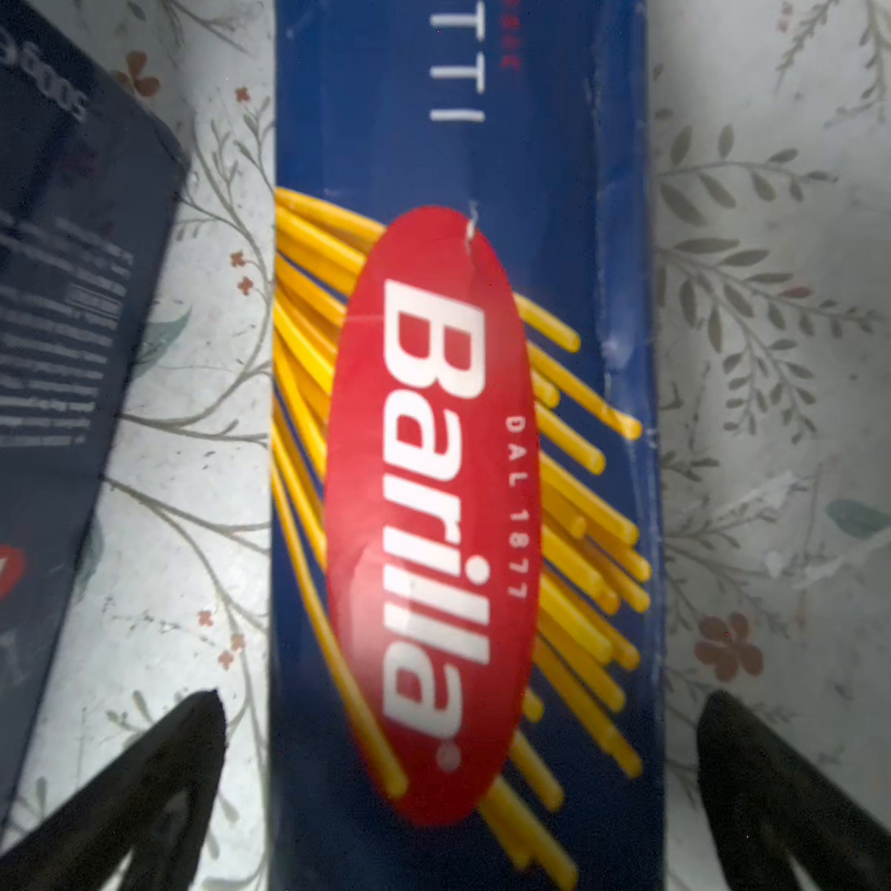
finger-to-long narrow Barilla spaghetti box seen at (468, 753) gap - 2.7 centimetres
